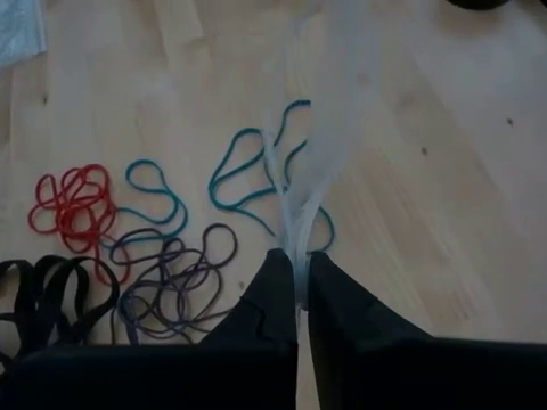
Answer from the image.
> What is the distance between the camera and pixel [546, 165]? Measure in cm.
27.7 cm.
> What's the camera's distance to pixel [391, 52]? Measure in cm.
33.9 cm.
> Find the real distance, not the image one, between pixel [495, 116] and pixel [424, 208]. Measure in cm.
10.1 cm.
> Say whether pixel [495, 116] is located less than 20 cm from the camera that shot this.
No.
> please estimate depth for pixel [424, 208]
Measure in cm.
27.4 cm.
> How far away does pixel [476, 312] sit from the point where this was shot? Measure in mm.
241 mm.
